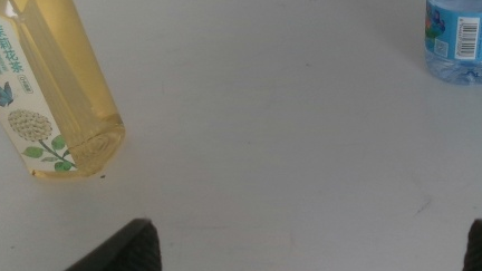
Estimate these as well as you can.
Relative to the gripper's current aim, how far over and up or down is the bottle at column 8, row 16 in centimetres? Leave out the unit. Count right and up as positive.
[-15.7, 2.8]
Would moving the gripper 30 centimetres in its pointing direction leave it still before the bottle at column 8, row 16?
No
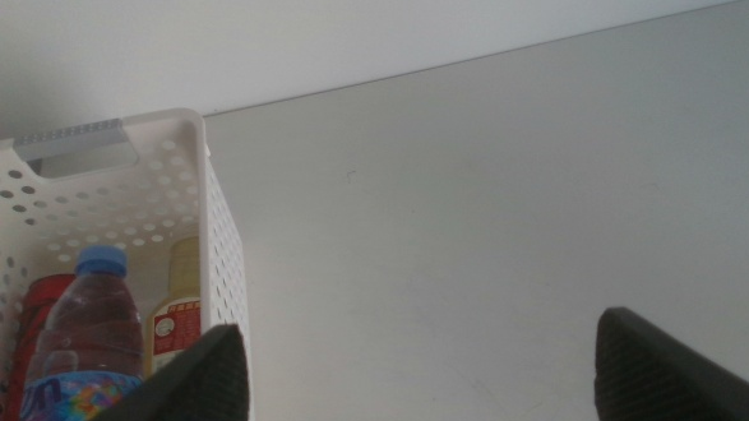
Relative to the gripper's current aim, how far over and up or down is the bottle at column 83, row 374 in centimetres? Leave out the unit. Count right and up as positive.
[-18.0, -12.5]
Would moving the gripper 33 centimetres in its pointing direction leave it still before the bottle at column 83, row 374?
No
